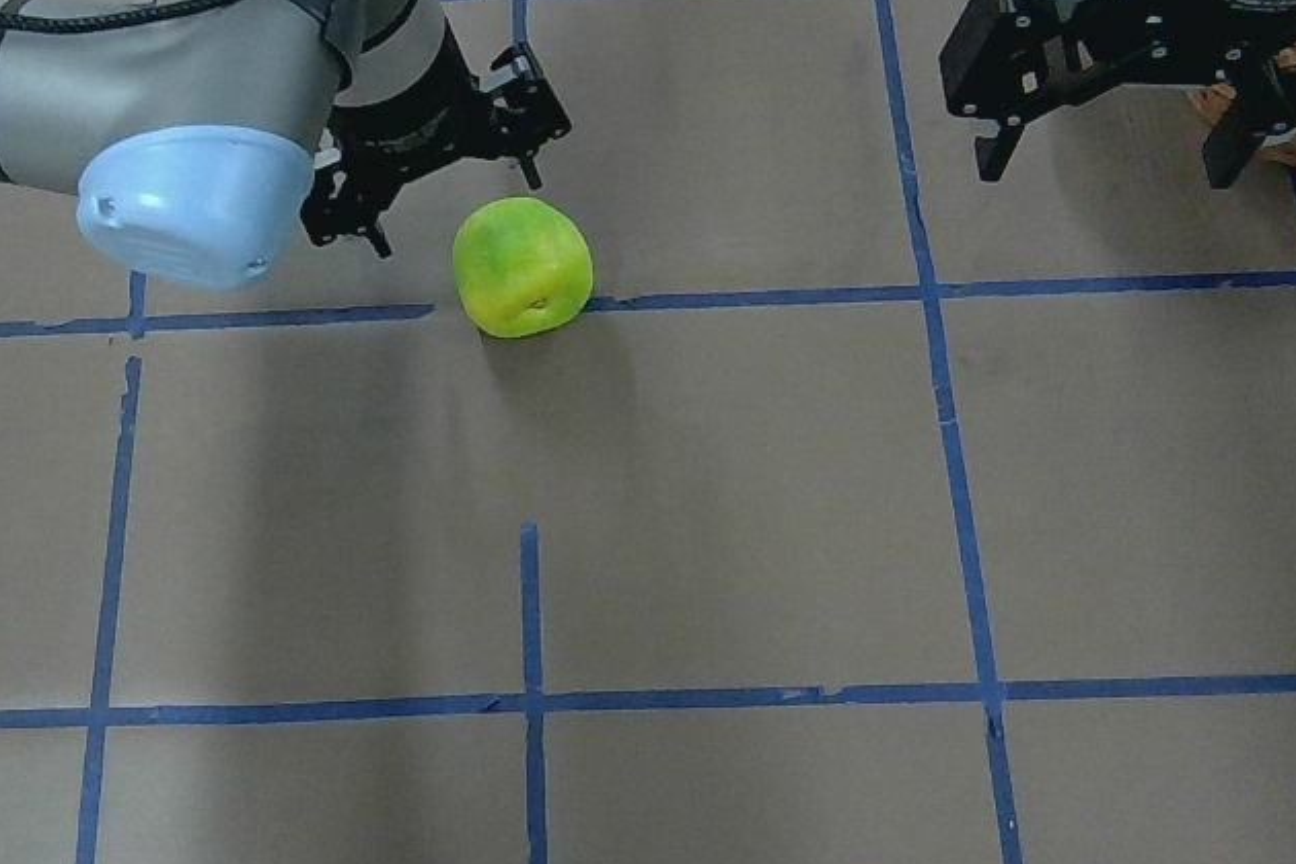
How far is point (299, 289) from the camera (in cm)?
90.0
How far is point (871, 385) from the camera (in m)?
0.852
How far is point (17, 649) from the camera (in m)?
0.813
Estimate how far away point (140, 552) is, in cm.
83.5
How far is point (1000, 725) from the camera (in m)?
0.768
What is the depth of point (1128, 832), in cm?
74.4
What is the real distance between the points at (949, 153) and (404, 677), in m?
0.470
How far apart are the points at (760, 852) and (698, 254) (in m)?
0.351
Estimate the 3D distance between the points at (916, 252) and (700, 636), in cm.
27.7
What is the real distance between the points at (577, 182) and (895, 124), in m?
0.208
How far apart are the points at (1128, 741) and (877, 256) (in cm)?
30.8
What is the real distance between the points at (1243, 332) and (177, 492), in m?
0.638
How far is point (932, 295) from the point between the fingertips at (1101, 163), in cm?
29.3
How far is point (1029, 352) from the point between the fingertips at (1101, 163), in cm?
29.5
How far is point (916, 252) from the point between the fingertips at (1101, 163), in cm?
30.3
